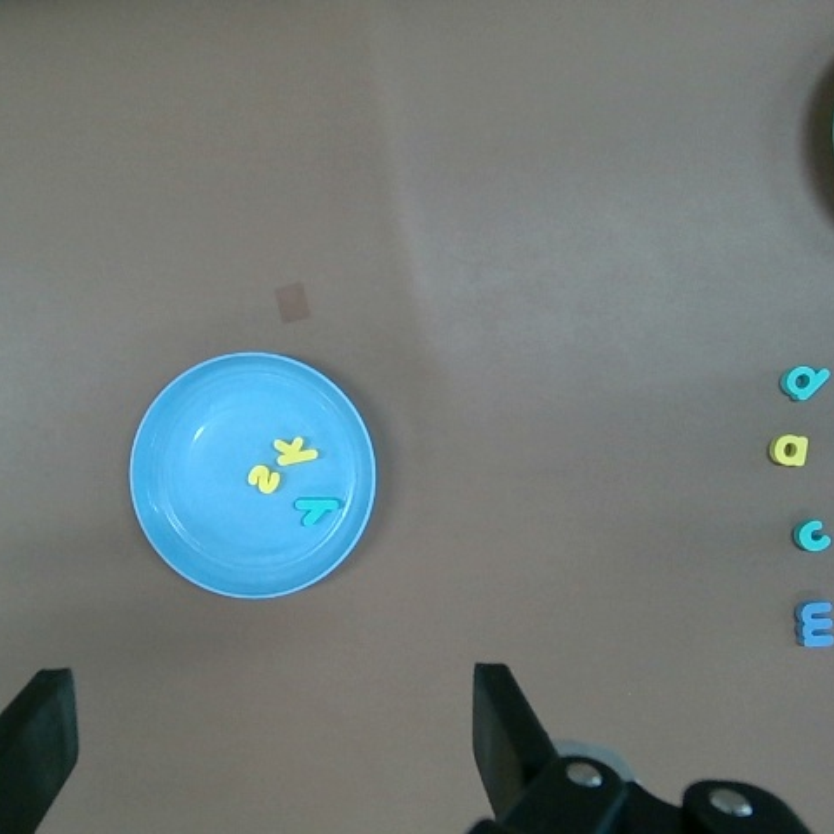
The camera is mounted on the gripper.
> vertical offset of the blue plate at [242, 421] from the tool axis in the gripper frame?
up: 1.2 inches
> how far forward must the claw go to be level with the blue plate at [242, 421]
15.5 inches
> Which way should I jog the tool to line it up with the blue plate at [242, 421], left or right?
left
